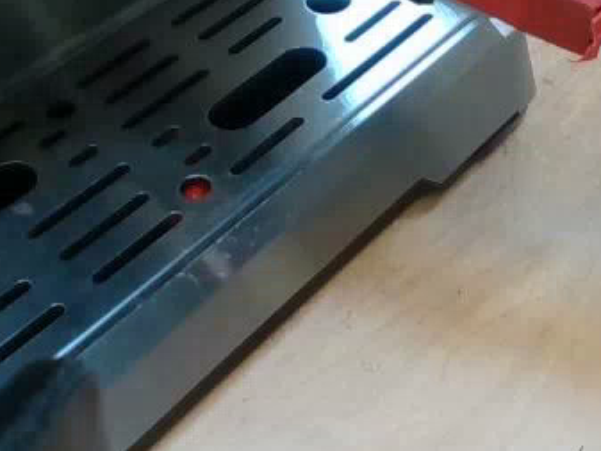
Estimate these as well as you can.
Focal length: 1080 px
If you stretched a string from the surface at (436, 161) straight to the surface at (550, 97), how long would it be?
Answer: 96 mm.
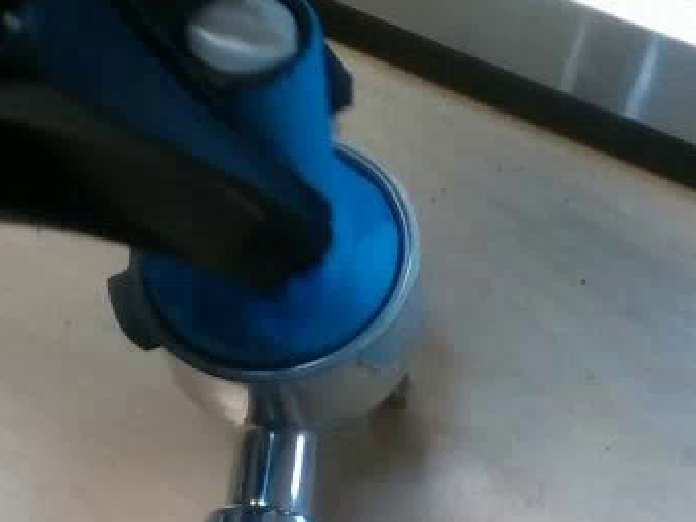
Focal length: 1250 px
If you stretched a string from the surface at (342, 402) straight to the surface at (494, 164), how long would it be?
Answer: 116 mm.
